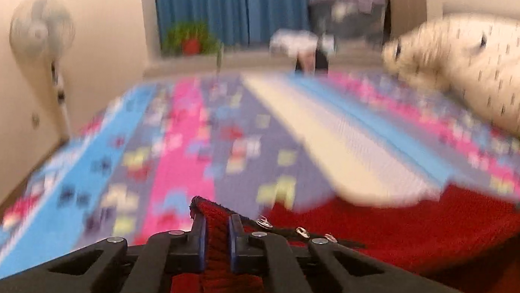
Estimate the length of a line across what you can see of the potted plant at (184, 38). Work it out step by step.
Physical span: about 36.4 cm
Endpoints: (165, 39), (215, 37)
Apparent span = sqrt((215 - 165)^2 + (39 - 37)^2) = 50 px
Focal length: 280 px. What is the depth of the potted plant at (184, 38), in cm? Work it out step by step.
Distance = focal length * physical span / apparent span = 280 * 36.4 / 50 = 203.8 cm
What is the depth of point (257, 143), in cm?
61.7
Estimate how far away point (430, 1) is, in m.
1.538
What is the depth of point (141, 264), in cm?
7.7
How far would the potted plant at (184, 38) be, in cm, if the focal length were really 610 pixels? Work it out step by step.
Distance = focal length * physical span / apparent span = 610 * 36.4 / 50 = 444.1 cm
